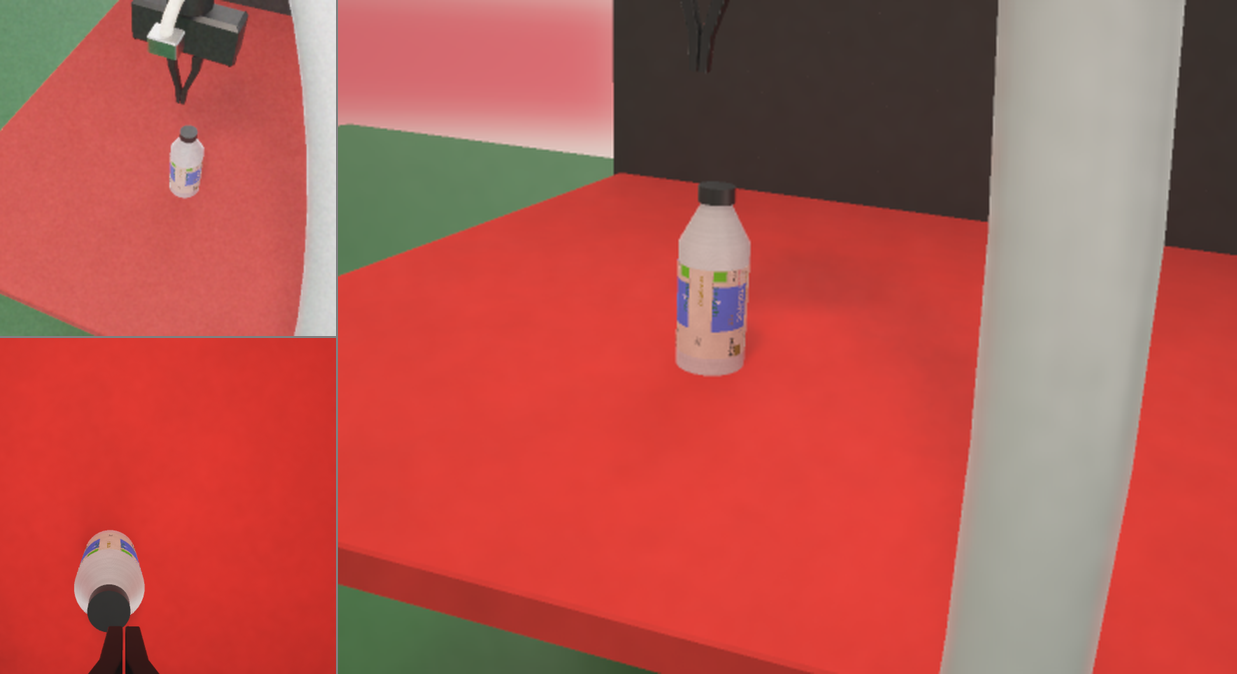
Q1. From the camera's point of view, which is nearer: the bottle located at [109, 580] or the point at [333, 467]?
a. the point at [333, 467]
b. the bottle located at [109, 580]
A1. b.

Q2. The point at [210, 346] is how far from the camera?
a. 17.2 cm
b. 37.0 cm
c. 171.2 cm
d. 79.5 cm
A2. b.

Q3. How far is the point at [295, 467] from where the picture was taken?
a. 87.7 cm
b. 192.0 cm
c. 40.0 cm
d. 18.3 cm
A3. c.

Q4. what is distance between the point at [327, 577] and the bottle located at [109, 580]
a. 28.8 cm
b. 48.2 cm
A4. a.

